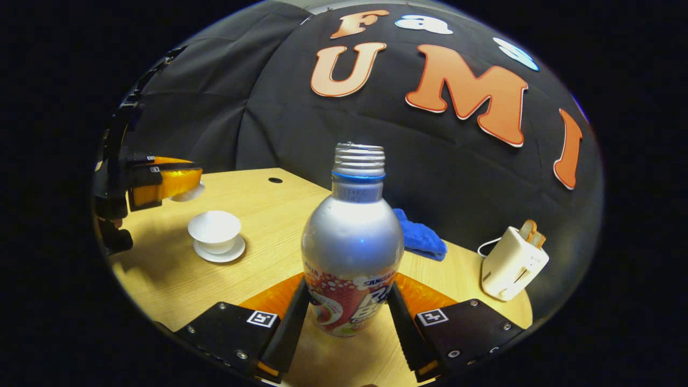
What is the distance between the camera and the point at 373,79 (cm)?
42.3 centimeters
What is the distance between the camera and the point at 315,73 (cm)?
51.2 centimeters
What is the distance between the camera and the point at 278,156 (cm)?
71.9 centimeters
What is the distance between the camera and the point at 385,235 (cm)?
7.8 centimeters
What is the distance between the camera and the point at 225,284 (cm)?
16.9 centimeters
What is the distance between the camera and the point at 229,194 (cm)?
41.1 centimeters
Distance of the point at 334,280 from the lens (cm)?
7.6 centimeters
